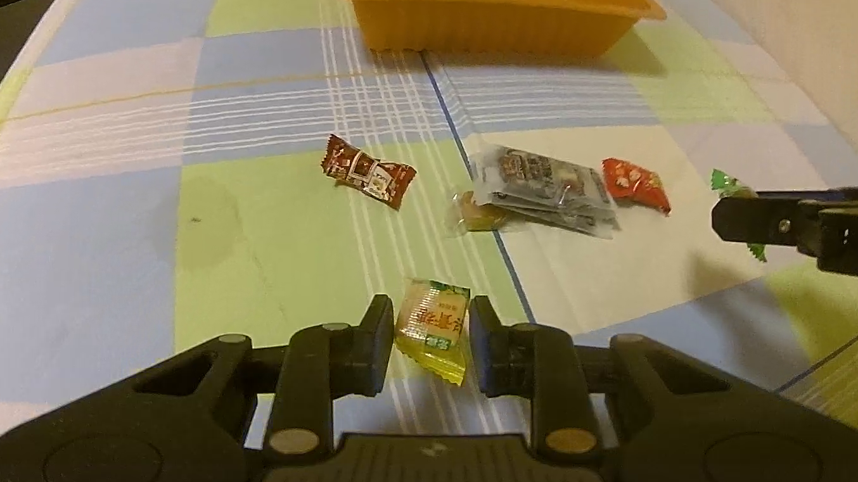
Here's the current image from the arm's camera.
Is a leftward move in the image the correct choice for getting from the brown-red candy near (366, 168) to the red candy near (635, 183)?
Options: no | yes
no
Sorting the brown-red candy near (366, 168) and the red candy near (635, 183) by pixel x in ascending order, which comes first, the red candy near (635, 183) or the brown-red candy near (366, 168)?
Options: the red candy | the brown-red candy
the brown-red candy
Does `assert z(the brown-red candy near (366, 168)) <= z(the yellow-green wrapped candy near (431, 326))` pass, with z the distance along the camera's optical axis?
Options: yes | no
no
